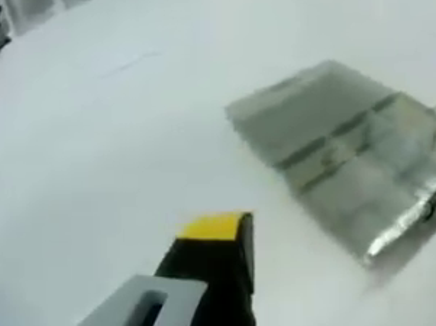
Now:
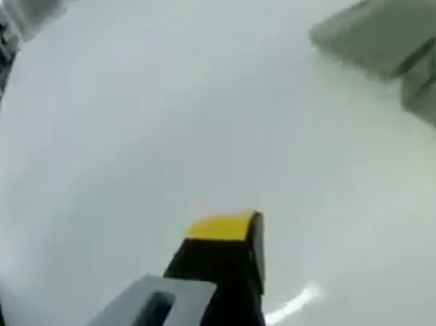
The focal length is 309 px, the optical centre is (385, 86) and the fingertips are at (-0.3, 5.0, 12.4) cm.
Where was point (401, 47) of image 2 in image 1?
[299, 138]
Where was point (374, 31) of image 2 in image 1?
[282, 116]
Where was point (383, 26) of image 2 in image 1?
[292, 112]
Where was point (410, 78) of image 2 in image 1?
[292, 175]
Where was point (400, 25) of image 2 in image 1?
[309, 112]
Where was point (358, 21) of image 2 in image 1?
[270, 103]
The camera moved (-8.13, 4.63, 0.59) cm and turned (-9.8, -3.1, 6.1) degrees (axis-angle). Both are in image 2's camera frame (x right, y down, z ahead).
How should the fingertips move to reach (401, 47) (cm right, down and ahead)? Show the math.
Match in image 1: (299, 138)
Lens distortion: small
Without the rotation = (299, 138) rotated by (9.8, 3.1, -6.1) degrees = (321, 92)
Parallax in x = 321 - 401 = -80 px
Pixels from centre = 321 - 385 = -64 px
Depth = (focal length * move right - pixels from centre * move ahead) / parallax = (309 * (-8.13) - (-64) * 0.59) / (-80) = (-2512.17 - (-37.76)) / (-80) = -2474.41 / (-80) = 30.9 cm
Right of the camera = (x - centre x) * depth / focal length = (401 - 385) * 30.9 / 309 = 1.6 cm
Down from the camera = (y - centre y) * depth / focal length = (47 - 86) * 30.9 / 309 = -3.9 cm
Offset = (right, down, depth) - fingertips = (1.6, -3.9, 30.9) - (-0.3, 5.0, 12.4) = (1.9, -8.9, 18.5) cm
If I closed now, would that point be between the fingertips? no
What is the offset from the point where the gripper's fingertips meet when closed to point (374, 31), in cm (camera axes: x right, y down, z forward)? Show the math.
Match in image 1: (282, 116)
Lens distortion: small
Without the rotation = (282, 116) rotated by (9.8, 3.1, -6.1) degrees = (302, 73)
Parallax in x = 302 - 374 = -72 px
Pixels from centre = 302 - 385 = -83 px
Depth = (focal length * move right - pixels from centre * move ahead) / parallax = (309 * (-8.13) - (-83) * 0.59) / (-72) = (-2512.17 - (-48.97)) / (-72) = -2463.2 / (-72) = 34.2 cm
Right of the camera = (x - centre x) * depth / focal length = (374 - 385) * 34.2 / 309 = -1.2 cm
Down from the camera = (y - centre y) * depth / focal length = (31 - 86) * 34.2 / 309 = -6.1 cm
Offset = (right, down, depth) - fingertips = (-1.2, -6.1, 34.2) - (-0.3, 5.0, 12.4) = (-0.9, -11.1, 21.8) cm
If I closed now, would that point be between the fingertips? no
